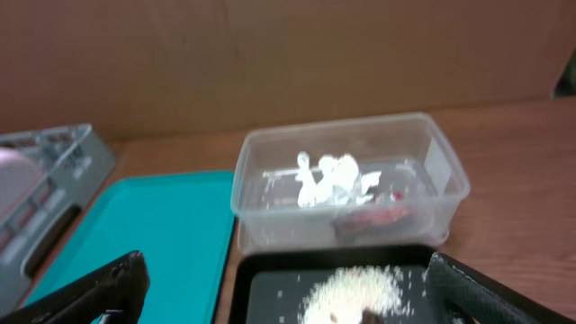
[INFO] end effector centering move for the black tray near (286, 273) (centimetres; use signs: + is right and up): +0.0, -25.4
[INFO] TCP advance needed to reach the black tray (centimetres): 24.7
